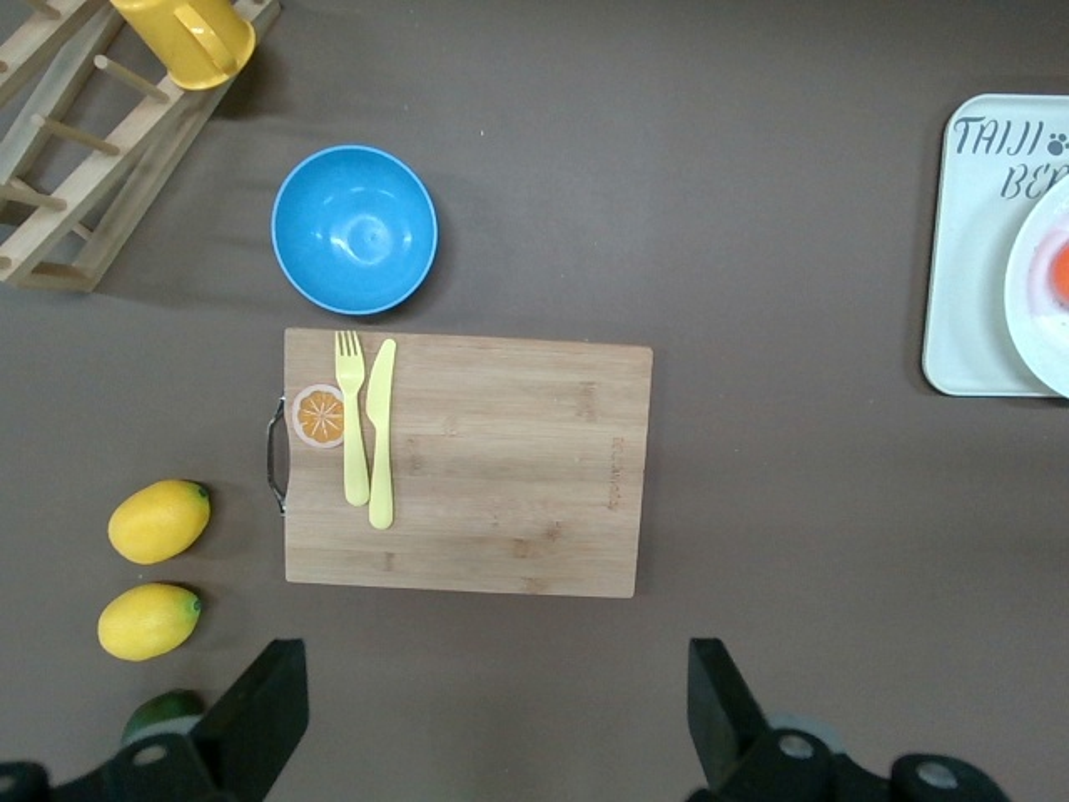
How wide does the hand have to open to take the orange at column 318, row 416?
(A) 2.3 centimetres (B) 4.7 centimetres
B
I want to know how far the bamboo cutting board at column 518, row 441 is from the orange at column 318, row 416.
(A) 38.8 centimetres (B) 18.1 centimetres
B
